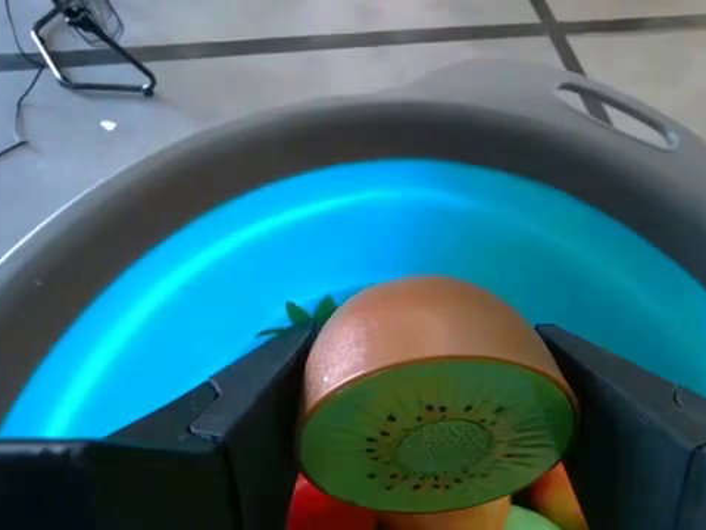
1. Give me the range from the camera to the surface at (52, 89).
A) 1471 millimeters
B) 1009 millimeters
A) 1471 millimeters
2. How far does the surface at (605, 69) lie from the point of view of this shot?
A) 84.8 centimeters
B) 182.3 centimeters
B) 182.3 centimeters
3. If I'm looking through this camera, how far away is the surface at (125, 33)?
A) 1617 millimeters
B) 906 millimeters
A) 1617 millimeters
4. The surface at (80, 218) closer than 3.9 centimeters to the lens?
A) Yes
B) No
B) No
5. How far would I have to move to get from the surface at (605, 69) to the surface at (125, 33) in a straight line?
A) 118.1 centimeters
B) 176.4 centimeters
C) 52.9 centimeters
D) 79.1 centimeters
B) 176.4 centimeters
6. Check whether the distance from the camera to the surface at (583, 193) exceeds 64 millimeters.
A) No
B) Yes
B) Yes
